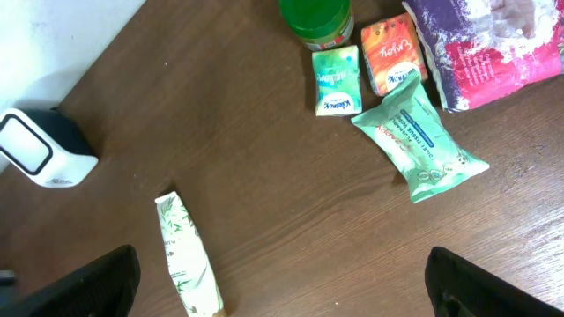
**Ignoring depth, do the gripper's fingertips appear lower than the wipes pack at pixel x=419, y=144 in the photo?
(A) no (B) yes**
(B) yes

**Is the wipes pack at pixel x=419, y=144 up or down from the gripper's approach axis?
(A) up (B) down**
(B) down

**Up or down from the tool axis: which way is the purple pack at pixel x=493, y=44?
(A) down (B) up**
(B) up

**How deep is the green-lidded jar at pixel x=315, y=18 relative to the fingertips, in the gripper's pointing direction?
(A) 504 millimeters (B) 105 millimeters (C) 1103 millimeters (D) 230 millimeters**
(D) 230 millimeters

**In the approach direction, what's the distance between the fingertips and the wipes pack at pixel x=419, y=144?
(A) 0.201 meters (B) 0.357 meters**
(A) 0.201 meters

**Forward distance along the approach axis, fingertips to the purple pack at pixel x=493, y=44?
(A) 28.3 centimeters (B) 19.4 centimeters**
(B) 19.4 centimeters

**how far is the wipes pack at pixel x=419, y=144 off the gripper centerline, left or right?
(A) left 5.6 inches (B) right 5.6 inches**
(B) right 5.6 inches

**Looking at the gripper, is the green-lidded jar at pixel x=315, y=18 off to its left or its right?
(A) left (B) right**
(B) right

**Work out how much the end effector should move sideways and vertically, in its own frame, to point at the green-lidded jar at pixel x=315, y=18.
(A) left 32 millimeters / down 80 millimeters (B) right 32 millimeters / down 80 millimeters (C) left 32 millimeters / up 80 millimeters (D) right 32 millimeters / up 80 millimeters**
(D) right 32 millimeters / up 80 millimeters

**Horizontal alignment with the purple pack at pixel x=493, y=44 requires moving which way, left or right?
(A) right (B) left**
(A) right

